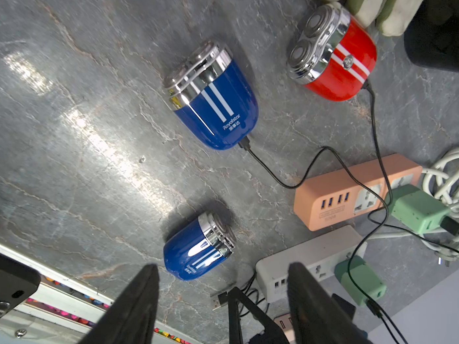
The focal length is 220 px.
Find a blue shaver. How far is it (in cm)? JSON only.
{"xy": [213, 97], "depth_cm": 14.9}
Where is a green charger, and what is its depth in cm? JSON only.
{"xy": [414, 208], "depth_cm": 24.4}
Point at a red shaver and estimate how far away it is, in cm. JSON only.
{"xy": [334, 56], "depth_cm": 16.4}
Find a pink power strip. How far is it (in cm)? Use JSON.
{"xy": [354, 189], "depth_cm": 24.6}
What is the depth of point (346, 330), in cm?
6.1
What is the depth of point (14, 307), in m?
0.21
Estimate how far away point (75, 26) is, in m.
0.14
